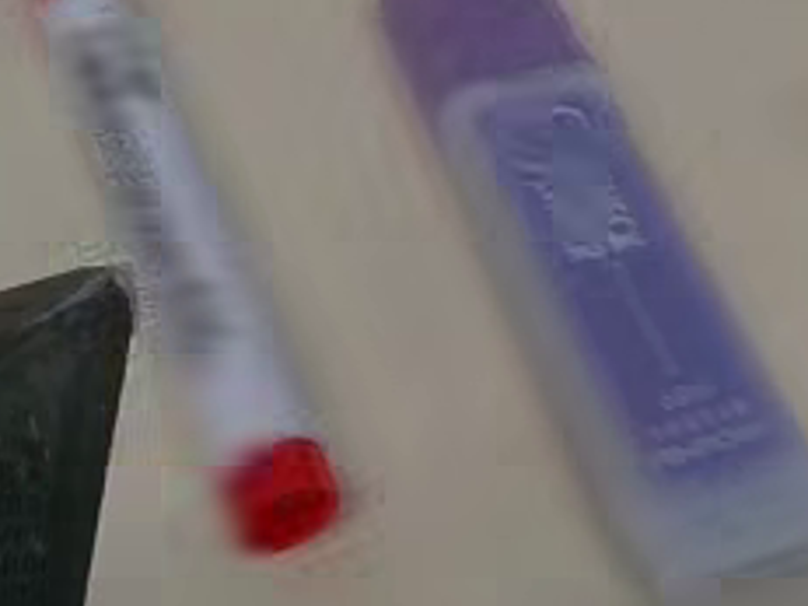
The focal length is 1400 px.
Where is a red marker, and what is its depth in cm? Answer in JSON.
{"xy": [204, 306], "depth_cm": 20.6}
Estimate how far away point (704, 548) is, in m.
0.18
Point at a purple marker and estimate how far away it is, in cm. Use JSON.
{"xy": [711, 485], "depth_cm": 18.2}
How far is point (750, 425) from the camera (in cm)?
18.7
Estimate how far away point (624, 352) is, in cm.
19.6
